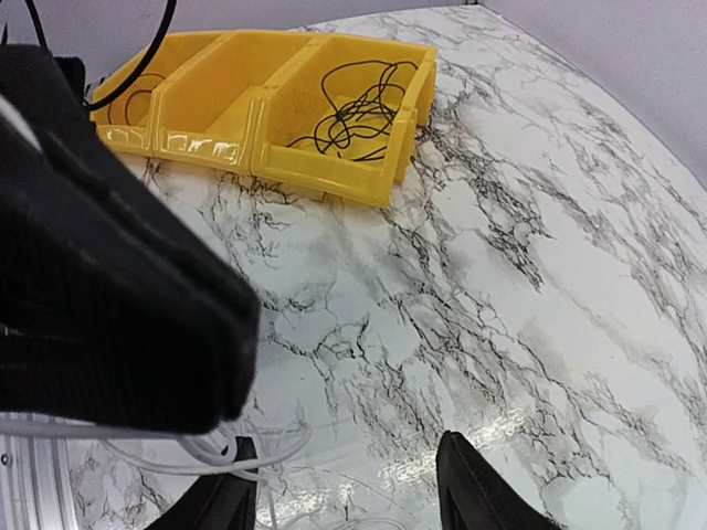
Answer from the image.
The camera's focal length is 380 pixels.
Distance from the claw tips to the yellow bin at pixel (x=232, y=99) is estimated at forty-three centimetres.
